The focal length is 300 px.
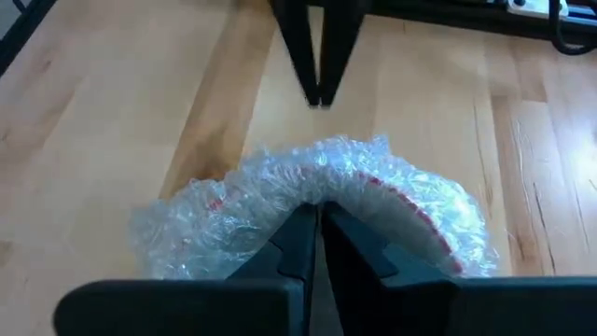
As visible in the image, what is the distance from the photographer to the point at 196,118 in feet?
0.688

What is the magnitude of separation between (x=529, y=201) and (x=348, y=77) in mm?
150

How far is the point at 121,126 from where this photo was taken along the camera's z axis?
0.671 ft

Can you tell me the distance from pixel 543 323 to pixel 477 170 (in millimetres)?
191

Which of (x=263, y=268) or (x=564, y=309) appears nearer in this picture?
(x=564, y=309)

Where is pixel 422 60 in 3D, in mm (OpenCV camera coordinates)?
(98, -86, 239)

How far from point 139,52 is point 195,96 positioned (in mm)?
62

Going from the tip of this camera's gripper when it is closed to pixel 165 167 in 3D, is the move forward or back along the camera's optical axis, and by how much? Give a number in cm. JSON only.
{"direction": "forward", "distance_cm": 8.5}

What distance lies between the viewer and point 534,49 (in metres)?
0.251

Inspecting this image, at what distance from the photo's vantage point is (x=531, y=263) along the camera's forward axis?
182mm

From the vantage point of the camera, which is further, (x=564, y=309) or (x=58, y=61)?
(x=58, y=61)

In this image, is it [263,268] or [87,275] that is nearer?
[263,268]

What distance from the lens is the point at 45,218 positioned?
0.179 m

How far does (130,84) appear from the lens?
8.59 inches

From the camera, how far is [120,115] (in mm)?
208

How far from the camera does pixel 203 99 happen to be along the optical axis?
8.48 inches

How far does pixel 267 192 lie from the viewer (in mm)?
109

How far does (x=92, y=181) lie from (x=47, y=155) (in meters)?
0.037

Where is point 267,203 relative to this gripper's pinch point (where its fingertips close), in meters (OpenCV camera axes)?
(-0.022, -0.006, 0.000)

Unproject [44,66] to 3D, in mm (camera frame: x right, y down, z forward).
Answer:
(-188, -76, 221)

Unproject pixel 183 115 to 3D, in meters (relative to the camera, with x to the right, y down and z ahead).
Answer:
(-0.080, -0.037, 0.210)

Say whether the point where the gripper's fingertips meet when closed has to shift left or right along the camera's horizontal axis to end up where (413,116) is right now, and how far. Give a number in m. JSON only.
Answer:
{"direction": "right", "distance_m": 0.073}

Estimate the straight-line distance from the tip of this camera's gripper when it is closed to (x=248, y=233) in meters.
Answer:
0.029

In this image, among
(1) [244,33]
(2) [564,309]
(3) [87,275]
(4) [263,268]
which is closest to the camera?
(2) [564,309]

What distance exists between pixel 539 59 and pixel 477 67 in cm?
5.5

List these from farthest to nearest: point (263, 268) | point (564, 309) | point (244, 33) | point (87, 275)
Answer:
point (244, 33), point (87, 275), point (263, 268), point (564, 309)

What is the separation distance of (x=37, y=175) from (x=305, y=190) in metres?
0.185
